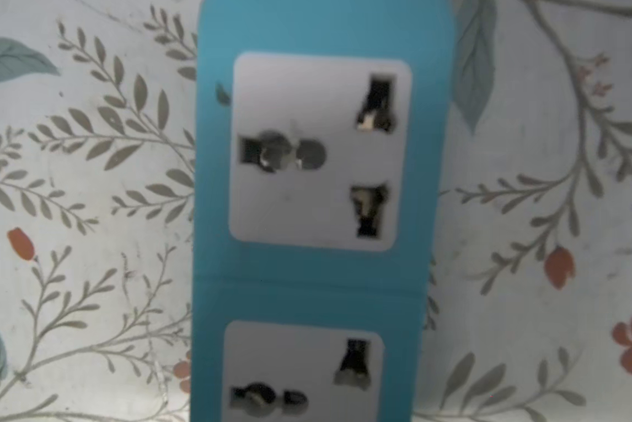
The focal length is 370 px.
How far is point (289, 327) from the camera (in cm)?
7.8
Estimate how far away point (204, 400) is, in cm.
8.2
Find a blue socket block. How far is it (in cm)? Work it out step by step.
Location: (321, 285)
Endpoints: (192, 276), (428, 283)
Apparent size = √((428 - 192)² + (283 - 276)²) = 236 px
Real size ≈ 4.9 cm
Depth = focal length × real size / apparent size = 370 × 4.9 / 236 = 7.7 cm
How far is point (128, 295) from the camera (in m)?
0.112
